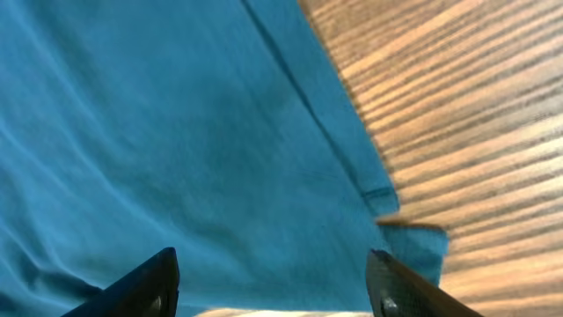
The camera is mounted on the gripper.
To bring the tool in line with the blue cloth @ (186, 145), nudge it left.
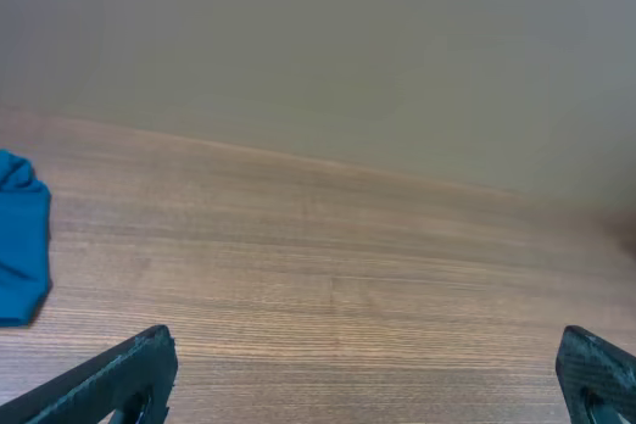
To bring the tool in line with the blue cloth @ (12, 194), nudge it left.
